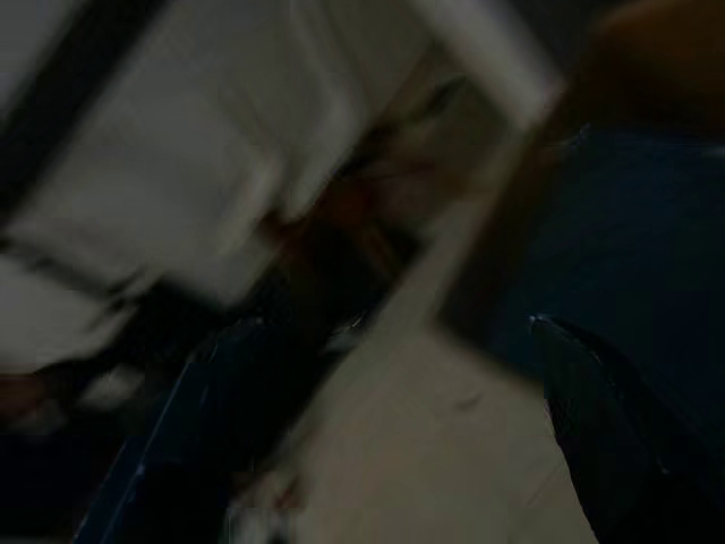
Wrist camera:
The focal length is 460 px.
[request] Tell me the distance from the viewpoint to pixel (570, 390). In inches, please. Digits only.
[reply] 3.5
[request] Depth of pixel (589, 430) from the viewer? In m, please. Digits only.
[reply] 0.080
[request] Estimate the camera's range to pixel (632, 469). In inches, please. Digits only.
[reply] 2.7
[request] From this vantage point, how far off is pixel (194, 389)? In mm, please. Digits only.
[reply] 72
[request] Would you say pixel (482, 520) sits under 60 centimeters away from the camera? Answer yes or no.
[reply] no
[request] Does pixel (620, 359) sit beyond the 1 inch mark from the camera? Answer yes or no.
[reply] yes
